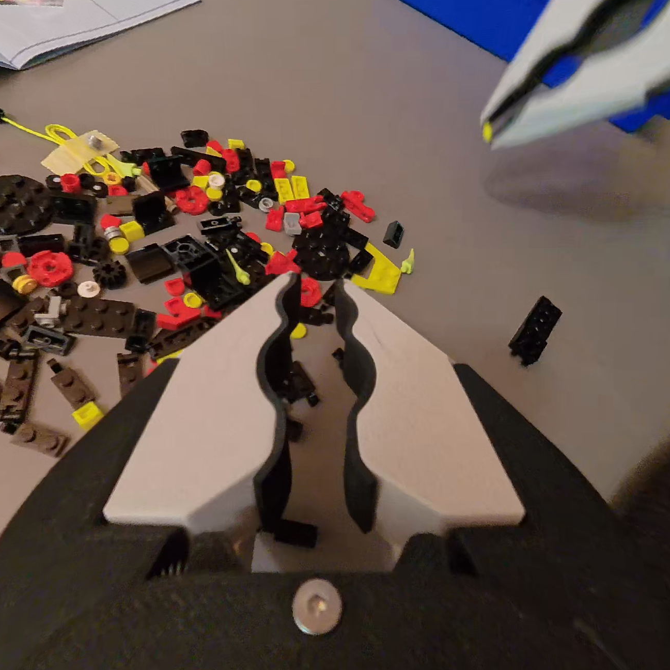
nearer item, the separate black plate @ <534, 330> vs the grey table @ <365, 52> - The separate black plate
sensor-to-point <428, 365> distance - 10 cm
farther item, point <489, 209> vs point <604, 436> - Point <489, 209>
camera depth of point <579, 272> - 28 cm
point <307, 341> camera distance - 20 cm
